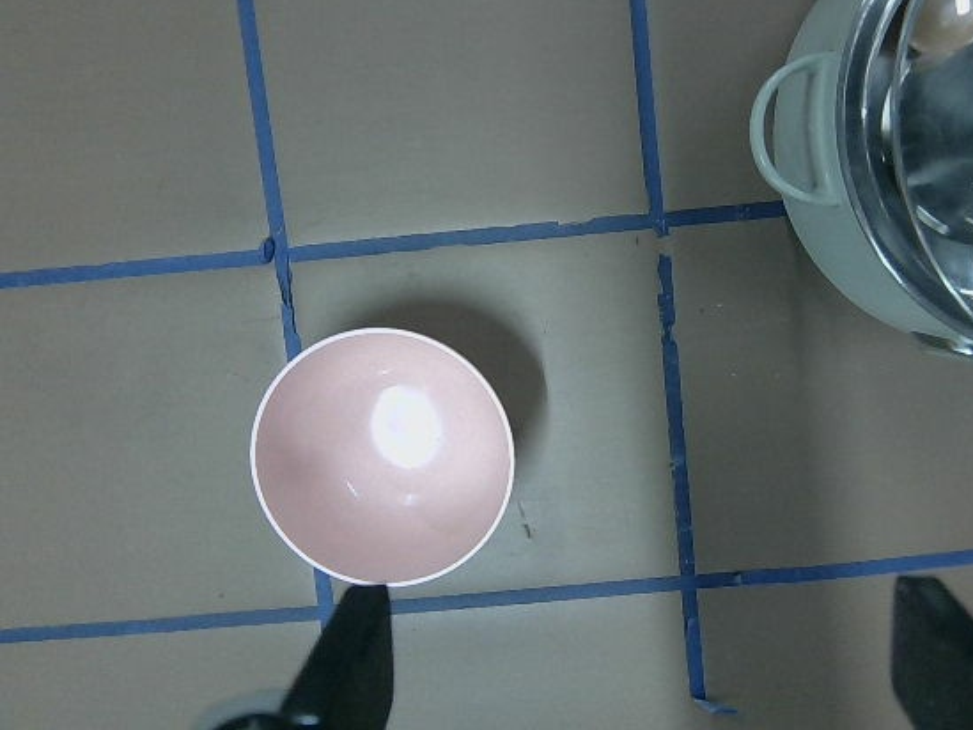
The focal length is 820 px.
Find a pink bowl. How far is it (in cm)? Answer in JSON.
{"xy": [383, 459], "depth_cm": 52.8}
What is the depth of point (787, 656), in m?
0.546
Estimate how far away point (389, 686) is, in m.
0.146
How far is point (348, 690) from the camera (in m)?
0.119
